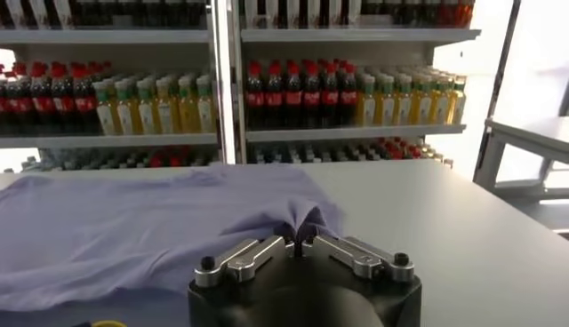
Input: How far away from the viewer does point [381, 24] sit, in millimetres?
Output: 1074 mm
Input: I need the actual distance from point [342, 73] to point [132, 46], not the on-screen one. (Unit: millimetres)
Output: 917 mm
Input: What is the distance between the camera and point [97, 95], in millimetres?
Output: 1040 mm
